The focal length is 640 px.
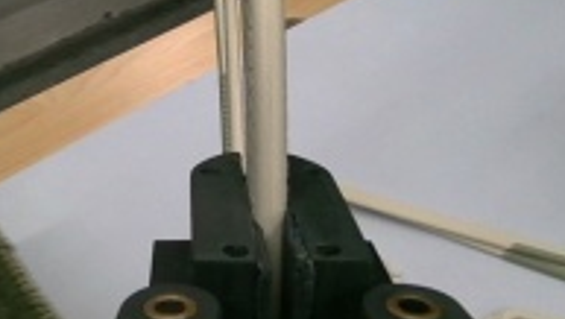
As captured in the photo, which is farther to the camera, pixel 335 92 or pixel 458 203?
pixel 335 92

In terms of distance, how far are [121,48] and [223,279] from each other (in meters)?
1.582

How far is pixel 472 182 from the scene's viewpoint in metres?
0.485

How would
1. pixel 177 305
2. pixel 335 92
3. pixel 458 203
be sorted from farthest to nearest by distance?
pixel 335 92, pixel 458 203, pixel 177 305

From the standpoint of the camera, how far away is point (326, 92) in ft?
1.797

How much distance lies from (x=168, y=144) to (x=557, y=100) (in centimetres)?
32.2

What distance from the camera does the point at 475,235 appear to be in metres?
0.444

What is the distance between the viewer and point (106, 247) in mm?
416

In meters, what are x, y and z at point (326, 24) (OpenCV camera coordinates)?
(0.039, -0.128, 0.618)

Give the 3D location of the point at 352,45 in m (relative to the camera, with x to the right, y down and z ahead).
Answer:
(0.061, -0.104, 0.597)

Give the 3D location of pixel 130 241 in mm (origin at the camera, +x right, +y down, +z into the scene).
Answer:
(-104, 56, 421)

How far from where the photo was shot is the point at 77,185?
1.480 feet

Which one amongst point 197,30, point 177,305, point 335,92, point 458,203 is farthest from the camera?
point 197,30

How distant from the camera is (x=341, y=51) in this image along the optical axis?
1.933 ft

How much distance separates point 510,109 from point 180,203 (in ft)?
0.928

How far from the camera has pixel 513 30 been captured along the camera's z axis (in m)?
0.626

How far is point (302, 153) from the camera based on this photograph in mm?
493

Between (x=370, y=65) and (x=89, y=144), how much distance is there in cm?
25.4

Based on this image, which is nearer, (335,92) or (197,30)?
(335,92)

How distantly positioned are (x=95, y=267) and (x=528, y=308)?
0.272 metres

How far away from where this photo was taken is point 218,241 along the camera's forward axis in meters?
0.081

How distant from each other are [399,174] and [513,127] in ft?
0.365
